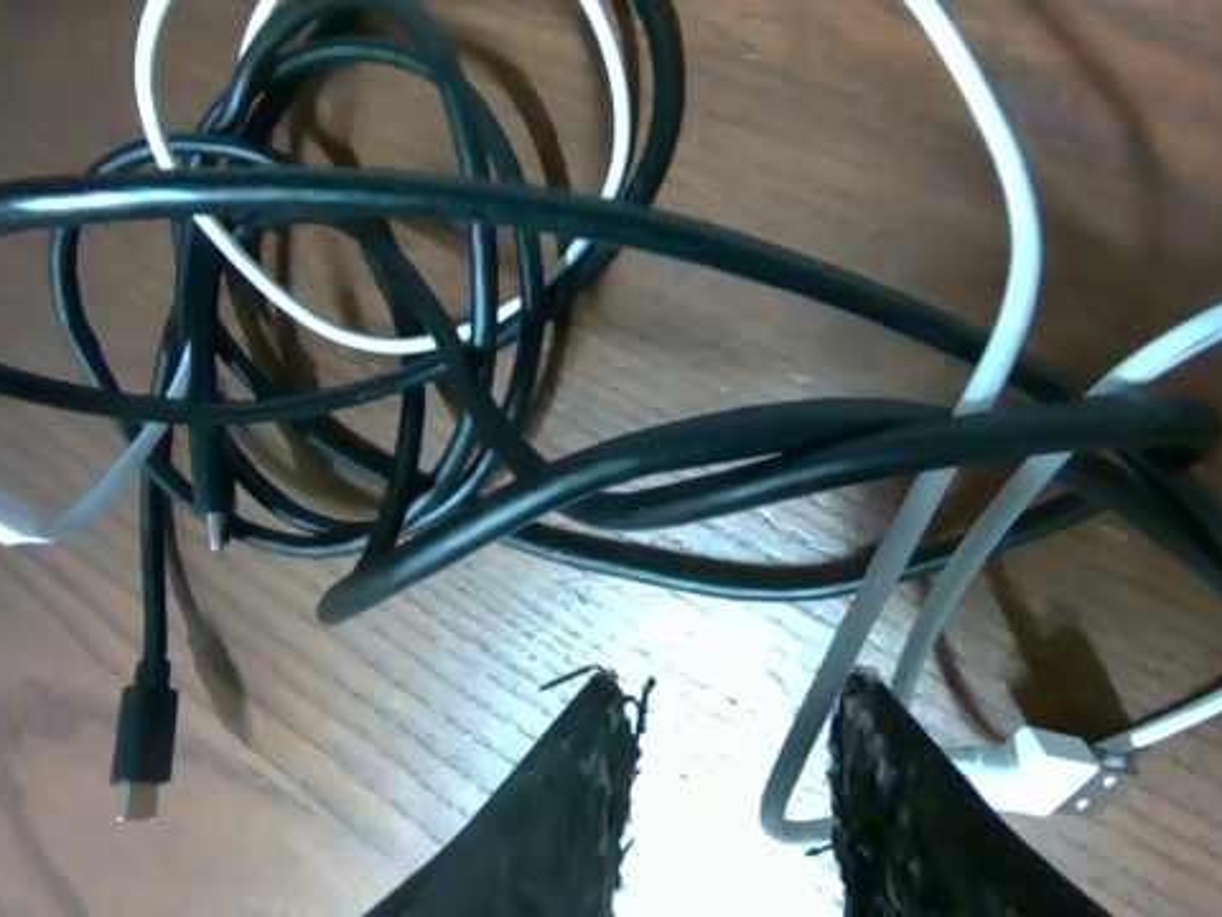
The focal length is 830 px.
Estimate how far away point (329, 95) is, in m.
0.174
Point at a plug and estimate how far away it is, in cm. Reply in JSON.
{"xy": [146, 727], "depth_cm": 18.0}
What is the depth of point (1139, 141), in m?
0.131
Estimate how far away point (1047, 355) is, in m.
0.136
